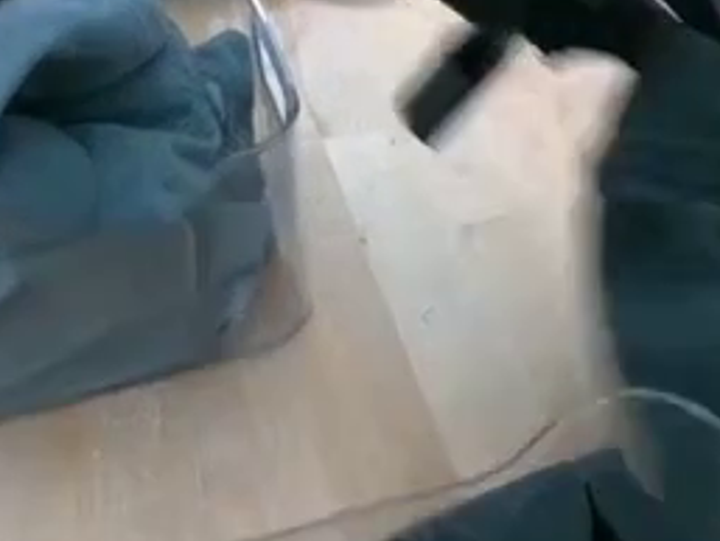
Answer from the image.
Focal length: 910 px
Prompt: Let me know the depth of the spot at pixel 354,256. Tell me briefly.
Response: Maybe 44.7cm.

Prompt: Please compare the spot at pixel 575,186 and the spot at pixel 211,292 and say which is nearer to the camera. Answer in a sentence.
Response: The spot at pixel 211,292 is closest.

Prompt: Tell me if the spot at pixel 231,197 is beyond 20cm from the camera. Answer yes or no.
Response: yes

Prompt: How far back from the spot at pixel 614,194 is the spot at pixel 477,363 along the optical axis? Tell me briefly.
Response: Estimated 6.8cm.

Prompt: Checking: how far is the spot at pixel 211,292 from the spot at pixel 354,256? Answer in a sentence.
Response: They're about 8.7cm apart.

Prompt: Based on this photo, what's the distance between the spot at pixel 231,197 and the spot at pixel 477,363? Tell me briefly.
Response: Around 12.3cm, point to point.

